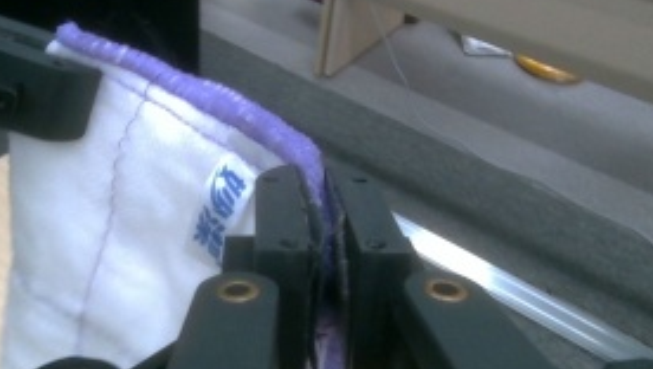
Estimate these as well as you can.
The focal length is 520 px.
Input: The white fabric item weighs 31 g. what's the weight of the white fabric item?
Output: 31 g
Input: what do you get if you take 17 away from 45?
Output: Taking 17 away from 45 leaves 28.
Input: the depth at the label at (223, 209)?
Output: 0.11m
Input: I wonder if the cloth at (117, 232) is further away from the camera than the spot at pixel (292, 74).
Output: nope
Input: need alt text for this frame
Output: A black gripper pinches the purple edging of a white cloth with blue printed characters.
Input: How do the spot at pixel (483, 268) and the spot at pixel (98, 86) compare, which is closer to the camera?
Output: the spot at pixel (98, 86)
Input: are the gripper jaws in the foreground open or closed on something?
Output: closed on the fabric edge
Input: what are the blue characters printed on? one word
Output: Cloth
